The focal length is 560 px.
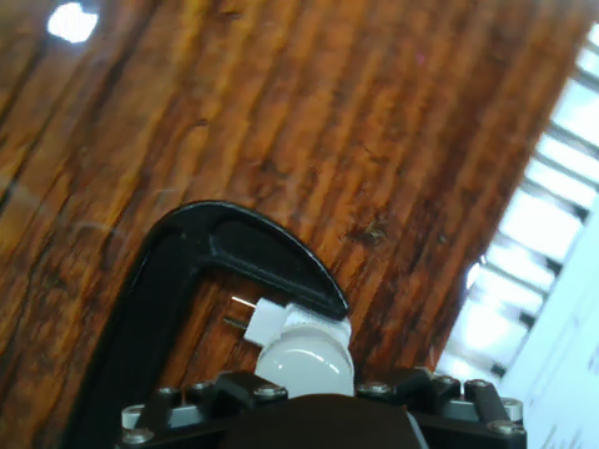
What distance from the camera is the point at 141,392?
0.372 m

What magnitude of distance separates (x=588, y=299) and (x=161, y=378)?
287 millimetres

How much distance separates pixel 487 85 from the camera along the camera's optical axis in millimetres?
359

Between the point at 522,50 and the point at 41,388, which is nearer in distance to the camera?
the point at 522,50

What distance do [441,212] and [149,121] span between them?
0.651 ft

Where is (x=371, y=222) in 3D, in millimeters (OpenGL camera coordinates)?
(47, 1, -368)

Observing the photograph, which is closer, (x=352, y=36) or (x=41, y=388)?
(x=352, y=36)

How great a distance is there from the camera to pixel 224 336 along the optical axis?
0.377 meters

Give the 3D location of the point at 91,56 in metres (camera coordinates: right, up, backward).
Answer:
(-0.132, 0.107, -0.368)

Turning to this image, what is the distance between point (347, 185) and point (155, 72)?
0.142 m

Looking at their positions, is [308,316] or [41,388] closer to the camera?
[308,316]

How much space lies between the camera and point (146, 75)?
367 mm

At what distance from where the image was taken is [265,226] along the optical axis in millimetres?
357

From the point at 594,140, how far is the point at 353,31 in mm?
172

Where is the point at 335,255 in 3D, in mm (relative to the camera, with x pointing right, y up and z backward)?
(23, -20, -370)

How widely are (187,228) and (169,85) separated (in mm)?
93

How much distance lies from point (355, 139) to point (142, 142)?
137mm

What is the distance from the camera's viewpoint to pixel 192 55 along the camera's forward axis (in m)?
0.365

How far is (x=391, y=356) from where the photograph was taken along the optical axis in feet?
1.225

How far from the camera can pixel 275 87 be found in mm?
364

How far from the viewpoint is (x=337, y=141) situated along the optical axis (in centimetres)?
36.5
